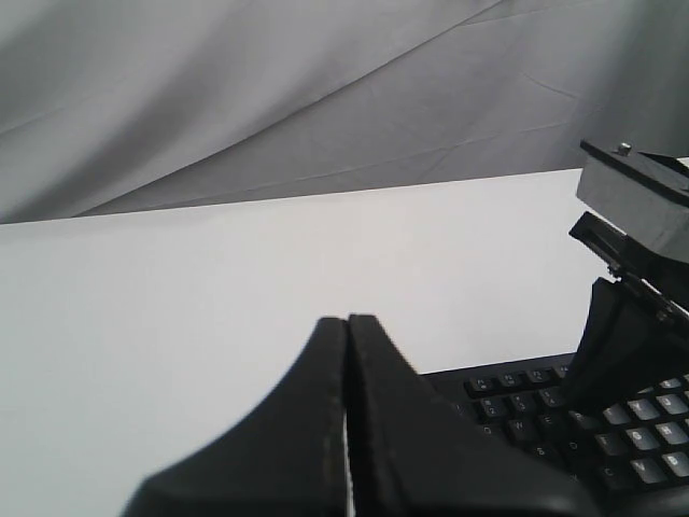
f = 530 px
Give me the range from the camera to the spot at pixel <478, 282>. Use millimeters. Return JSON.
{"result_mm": 476}
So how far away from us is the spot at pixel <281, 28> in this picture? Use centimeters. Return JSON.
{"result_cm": 85.1}
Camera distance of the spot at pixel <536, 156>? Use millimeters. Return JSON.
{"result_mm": 1101}
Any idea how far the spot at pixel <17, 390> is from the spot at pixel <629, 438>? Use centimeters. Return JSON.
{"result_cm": 40.9}
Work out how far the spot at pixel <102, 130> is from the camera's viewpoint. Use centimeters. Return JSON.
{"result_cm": 88.0}
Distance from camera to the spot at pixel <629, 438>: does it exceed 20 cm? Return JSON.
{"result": true}
